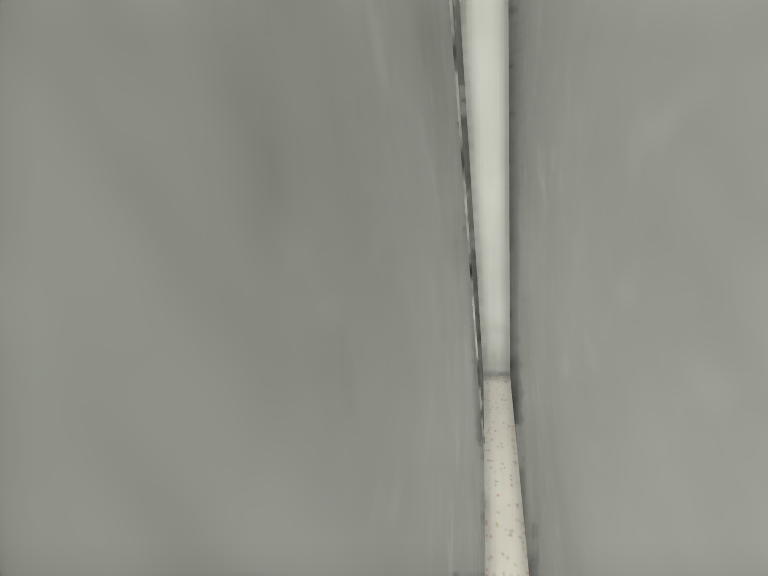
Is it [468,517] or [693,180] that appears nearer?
[693,180]

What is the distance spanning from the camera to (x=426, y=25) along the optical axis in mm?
297

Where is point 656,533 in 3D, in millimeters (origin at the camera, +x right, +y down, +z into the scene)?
(137, 123, 163)

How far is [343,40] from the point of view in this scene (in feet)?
0.375

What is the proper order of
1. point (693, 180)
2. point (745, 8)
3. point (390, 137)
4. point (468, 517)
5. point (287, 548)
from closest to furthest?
point (287, 548) < point (745, 8) < point (693, 180) < point (390, 137) < point (468, 517)

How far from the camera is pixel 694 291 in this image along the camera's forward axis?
0.124m

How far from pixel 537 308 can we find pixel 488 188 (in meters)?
0.667

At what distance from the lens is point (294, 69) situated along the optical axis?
8.4 centimetres

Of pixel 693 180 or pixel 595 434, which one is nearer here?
pixel 693 180

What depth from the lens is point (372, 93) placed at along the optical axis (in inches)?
5.61

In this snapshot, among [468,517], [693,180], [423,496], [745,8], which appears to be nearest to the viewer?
[745,8]

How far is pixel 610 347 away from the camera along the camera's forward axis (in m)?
0.215

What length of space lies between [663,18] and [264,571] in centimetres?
23.4

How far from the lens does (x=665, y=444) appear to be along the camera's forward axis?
15.0 centimetres

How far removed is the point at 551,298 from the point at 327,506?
1.313 feet

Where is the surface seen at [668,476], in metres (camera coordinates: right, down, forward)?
(0.131, 0.086, 0.149)

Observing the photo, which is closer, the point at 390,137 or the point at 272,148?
the point at 272,148

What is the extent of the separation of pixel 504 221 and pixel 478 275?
0.776ft

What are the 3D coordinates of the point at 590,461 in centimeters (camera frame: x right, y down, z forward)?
(17.3, 14.5, 27.2)

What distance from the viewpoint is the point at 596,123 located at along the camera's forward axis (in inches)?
8.82

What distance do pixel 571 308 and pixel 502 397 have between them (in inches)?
49.75

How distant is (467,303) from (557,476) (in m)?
0.337

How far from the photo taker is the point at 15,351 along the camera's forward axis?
0.107ft
